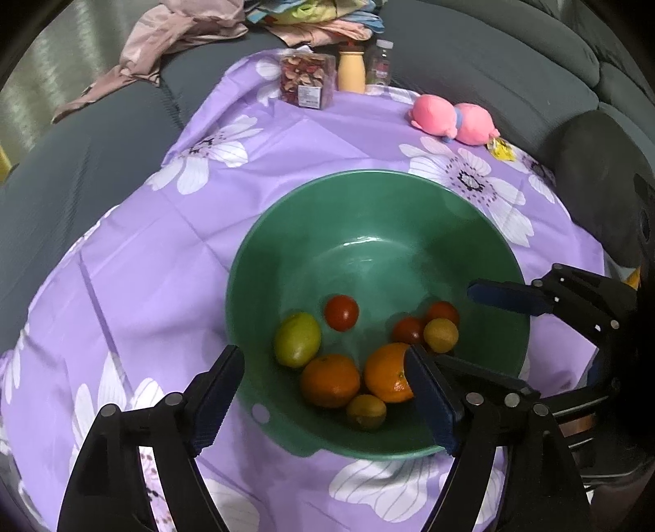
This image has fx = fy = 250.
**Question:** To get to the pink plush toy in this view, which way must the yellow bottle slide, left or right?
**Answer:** right

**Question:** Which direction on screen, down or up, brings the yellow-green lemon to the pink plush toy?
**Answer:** up

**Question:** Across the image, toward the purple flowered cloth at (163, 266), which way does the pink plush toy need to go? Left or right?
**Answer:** left

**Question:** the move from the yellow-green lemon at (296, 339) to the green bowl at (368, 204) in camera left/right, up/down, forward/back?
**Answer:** 5.8 centimetres to the right, then 10.8 centimetres up, then 3.4 centimetres forward

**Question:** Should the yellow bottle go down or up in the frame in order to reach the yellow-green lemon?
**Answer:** down

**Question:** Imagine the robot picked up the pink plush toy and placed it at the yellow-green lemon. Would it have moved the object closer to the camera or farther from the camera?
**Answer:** closer

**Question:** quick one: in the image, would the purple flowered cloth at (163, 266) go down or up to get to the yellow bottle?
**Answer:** up

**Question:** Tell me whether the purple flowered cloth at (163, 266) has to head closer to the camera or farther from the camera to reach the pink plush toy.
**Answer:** farther

